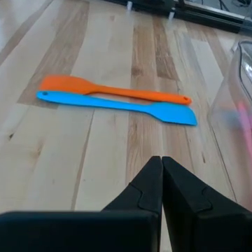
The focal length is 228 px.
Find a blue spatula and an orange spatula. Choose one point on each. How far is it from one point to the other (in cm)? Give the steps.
Blue spatula: pixel (119, 105), depth ≈ 30.2 cm
Orange spatula: pixel (115, 89), depth ≈ 32.1 cm
Offset across the image ≈ 2.6 cm
Depth offset = 32.1 - 30.2 = 1.9 cm
Straight-line distance = √(offset across the image² + depth offset²) = √(2.6² + 1.9²) = 3.2 cm
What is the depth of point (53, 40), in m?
0.381
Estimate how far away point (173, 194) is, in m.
0.076
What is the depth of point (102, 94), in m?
0.313
